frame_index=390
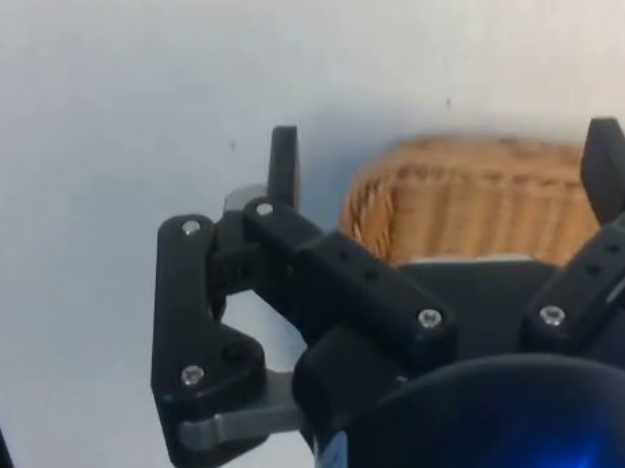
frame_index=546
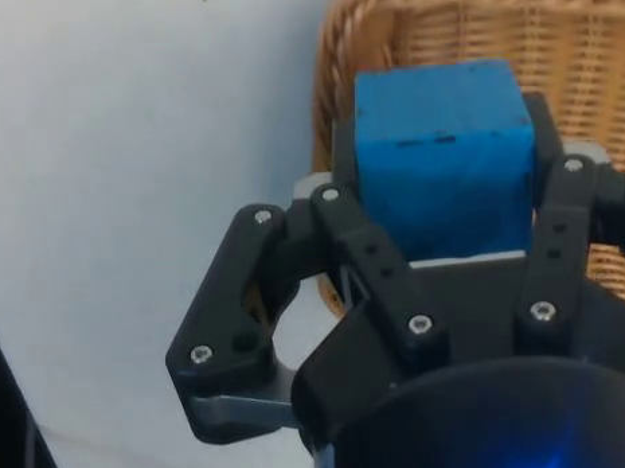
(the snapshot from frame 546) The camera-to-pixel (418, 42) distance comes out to thirty-six centimetres.
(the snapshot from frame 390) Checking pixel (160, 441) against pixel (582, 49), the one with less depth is pixel (582, 49).
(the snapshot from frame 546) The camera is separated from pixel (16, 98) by forty-two centimetres.
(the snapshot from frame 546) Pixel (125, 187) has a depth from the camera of forty-four centimetres.
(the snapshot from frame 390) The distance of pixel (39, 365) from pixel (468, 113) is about thirty-one centimetres.
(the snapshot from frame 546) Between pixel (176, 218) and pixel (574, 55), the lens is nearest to pixel (574, 55).
